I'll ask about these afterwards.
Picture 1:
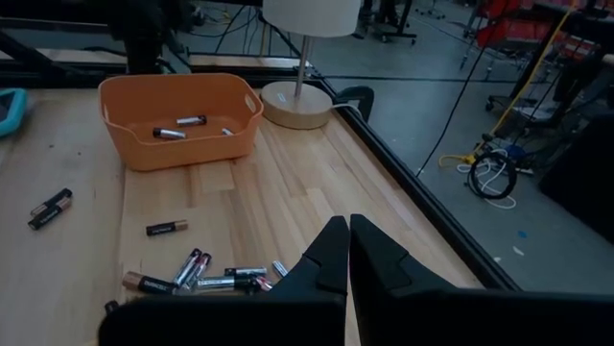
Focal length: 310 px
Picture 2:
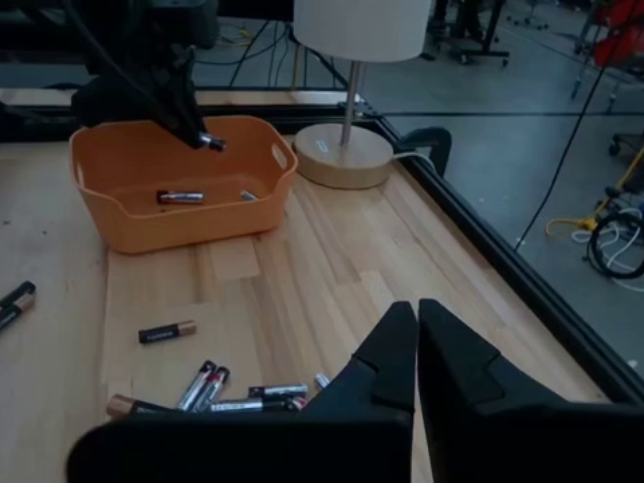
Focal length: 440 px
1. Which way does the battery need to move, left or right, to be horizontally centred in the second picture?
right
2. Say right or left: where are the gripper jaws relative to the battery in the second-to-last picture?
right
